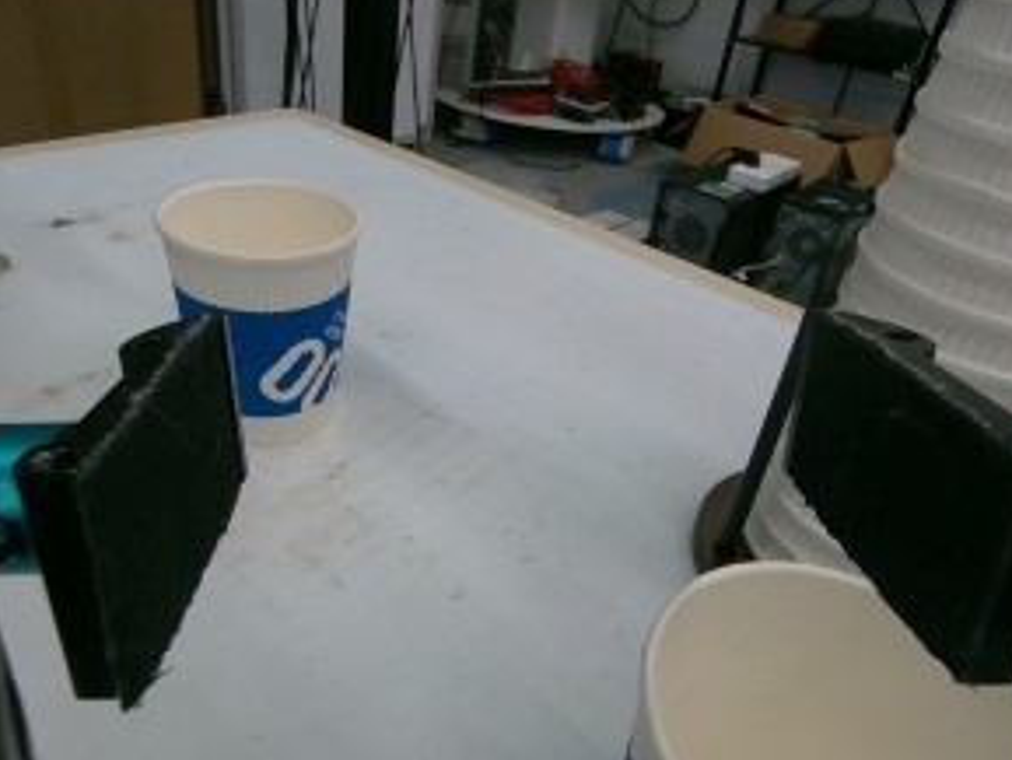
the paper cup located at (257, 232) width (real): 6.0 centimeters.
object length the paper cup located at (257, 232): 10.9 centimeters.
